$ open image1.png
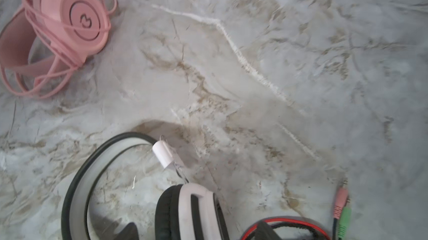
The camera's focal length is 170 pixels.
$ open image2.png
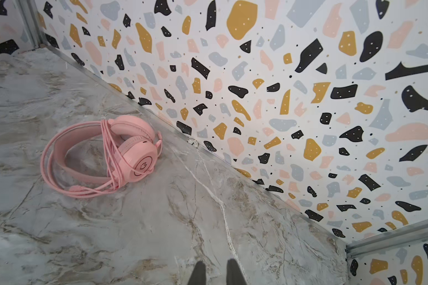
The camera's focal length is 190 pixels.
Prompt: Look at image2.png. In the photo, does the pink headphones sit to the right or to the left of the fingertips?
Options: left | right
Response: left

